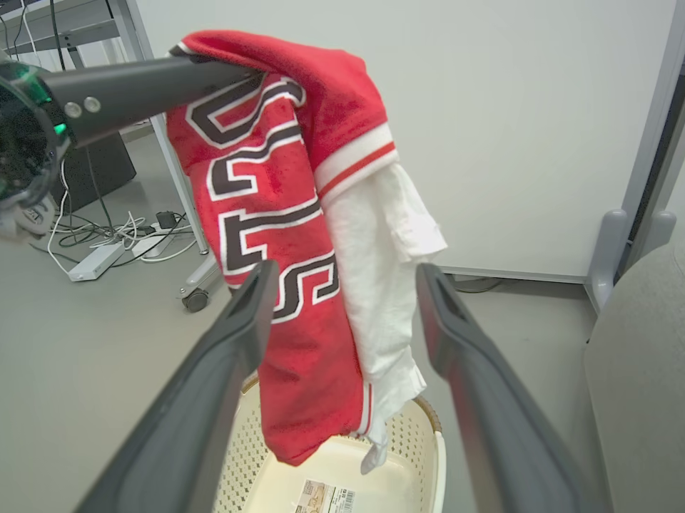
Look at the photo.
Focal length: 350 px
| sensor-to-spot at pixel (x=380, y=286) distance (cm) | 16.1 |
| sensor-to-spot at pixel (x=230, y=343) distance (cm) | 7.6 |
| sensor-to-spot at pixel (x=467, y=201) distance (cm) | 71.6 |
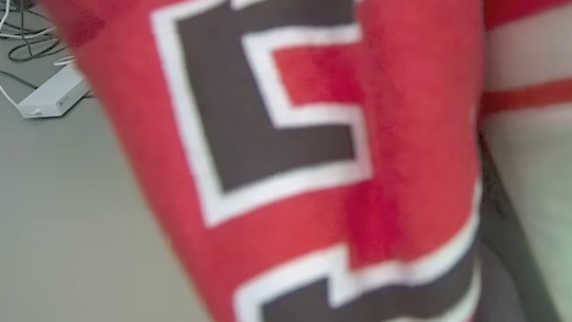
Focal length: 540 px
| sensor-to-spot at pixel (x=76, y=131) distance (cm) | 119.8 |
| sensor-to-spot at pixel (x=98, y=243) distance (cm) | 91.2 |
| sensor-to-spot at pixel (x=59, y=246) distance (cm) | 93.2 |
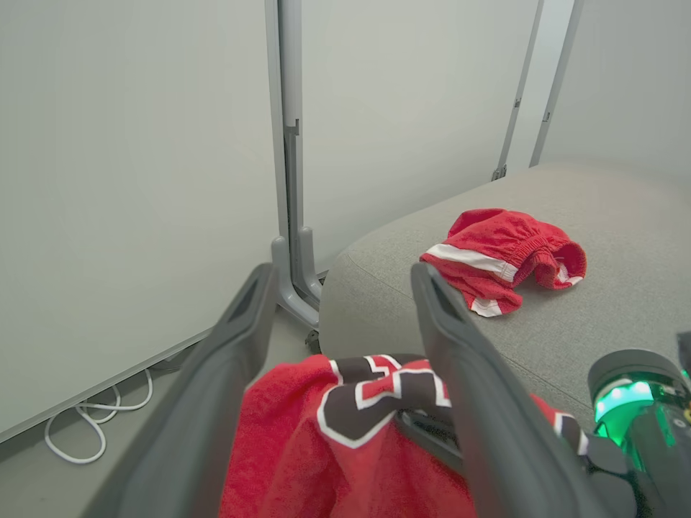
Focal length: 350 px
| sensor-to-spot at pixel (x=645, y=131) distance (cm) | 101.8 |
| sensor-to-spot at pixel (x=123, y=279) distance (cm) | 62.0 |
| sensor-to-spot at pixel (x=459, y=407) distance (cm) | 6.9 |
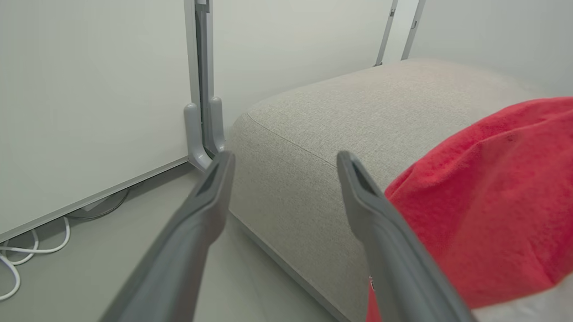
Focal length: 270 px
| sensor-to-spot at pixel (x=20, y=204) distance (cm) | 53.4 |
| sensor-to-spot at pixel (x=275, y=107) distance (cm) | 50.5 |
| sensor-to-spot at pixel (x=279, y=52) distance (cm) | 86.9 |
